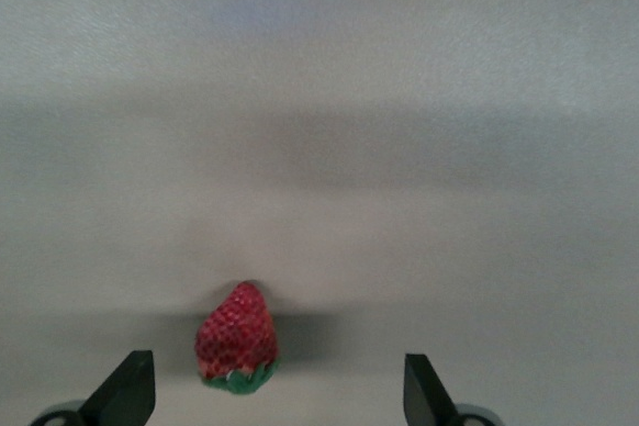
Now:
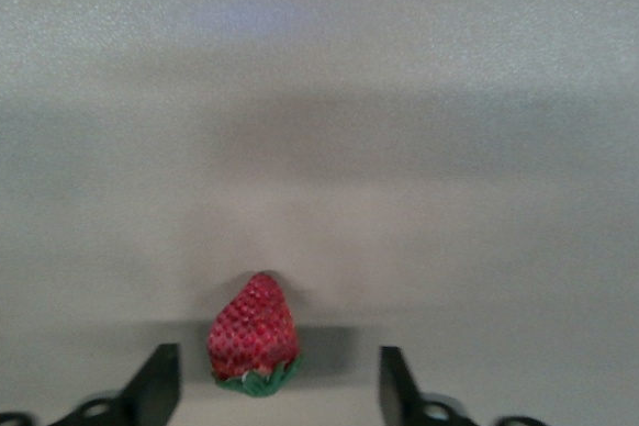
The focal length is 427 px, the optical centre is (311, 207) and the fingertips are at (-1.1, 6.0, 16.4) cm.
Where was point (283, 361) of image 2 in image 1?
[263, 362]
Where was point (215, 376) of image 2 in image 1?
[201, 375]
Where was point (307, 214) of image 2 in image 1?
[297, 219]
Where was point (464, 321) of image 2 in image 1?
[444, 316]
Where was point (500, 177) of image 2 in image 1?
[486, 187]
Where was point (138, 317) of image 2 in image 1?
[129, 312]
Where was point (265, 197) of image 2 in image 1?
[256, 202]
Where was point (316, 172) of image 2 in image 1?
[308, 182]
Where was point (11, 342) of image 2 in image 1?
[8, 341]
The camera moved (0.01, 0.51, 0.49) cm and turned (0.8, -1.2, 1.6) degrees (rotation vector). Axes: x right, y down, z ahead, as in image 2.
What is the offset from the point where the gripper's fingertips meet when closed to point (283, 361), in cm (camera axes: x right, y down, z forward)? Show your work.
Match in image 1: (263, 362)
Lens distortion: small
With the camera's turn undone = (263, 362) rotated by (-0.8, 1.2, -1.6) degrees = (276, 370)
Disparity in y = 370 − 361 = 9 px, too small to triangulate
Depth by eye ≈ 14.2 cm
Right of the camera = (x − centre x) × depth / focal length = (283 − 311) × 14.2 / 427 = -0.9 cm
Down from the camera = (y − centre y) × depth / focal length = (361 − 207) × 14.2 / 427 = 5.1 cm
Offset = (right, down, depth) − fingertips = (-0.9, 5.1, 14.2) − (-1.1, 6.0, 16.4) = (0.2, -0.9, -2.2) cm
Would the fingertips close on that exact spot? maybe
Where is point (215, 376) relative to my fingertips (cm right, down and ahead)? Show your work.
Match in image 1: (201, 375)
Lens distortion: small
With the camera's turn undone = (201, 375) rotated by (-0.8, 1.2, -1.6) degrees = (215, 384)
Disparity in y = 384 − 376 = 8 px, too small to triangulate
Depth by eye ≈ 14.4 cm
Right of the camera = (x − centre x) × depth / focal length = (215 − 311) × 14.4 / 427 = -3.2 cm
Down from the camera = (y − centre y) × depth / focal length = (376 − 207) × 14.4 / 427 = 5.7 cm
Offset = (right, down, depth) − fingertips = (-3.2, 5.7, 14.4) − (-1.1, 6.0, 16.4) = (-2.1, -0.3, -2.0) cm
Would the fingertips close on that exact spot? maybe
